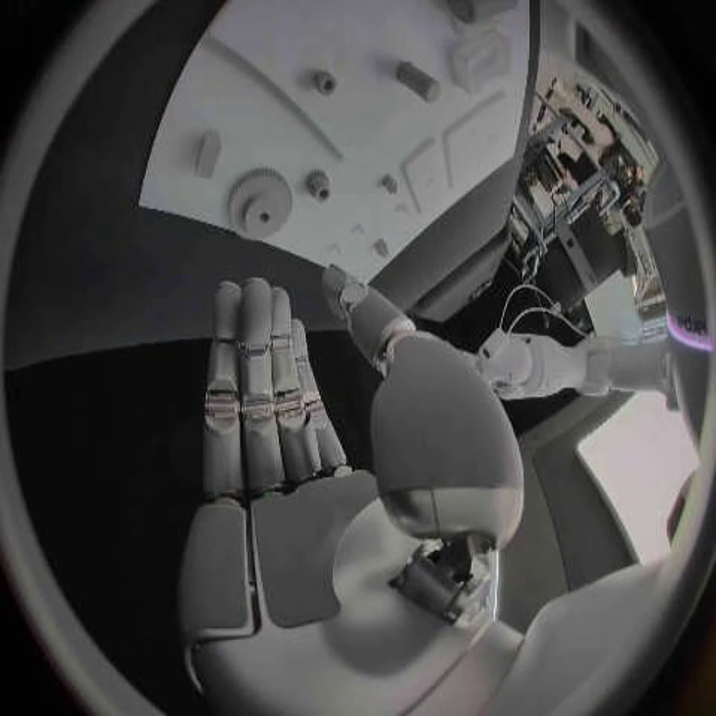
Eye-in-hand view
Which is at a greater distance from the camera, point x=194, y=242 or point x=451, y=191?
point x=451, y=191
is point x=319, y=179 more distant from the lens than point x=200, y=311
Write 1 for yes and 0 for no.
0
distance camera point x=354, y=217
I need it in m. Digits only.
0.244
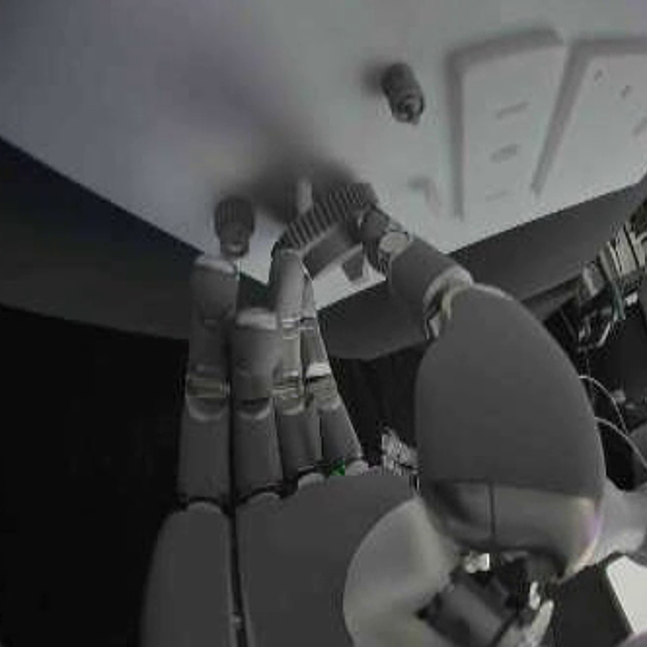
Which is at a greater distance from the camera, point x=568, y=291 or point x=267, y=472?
point x=568, y=291
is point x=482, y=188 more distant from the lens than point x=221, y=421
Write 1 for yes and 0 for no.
1
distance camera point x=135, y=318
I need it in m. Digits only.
0.232
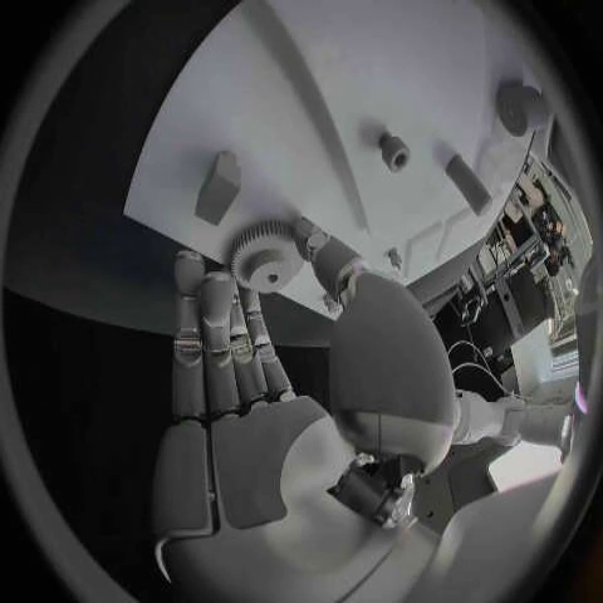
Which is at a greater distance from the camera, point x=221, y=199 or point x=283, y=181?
point x=283, y=181
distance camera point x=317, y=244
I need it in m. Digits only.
0.097
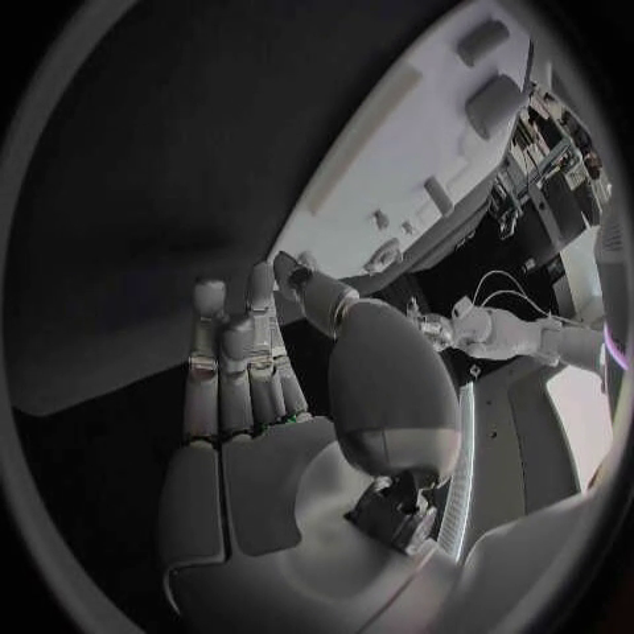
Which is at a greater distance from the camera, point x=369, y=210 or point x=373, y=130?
point x=369, y=210
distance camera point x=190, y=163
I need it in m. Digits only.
0.065
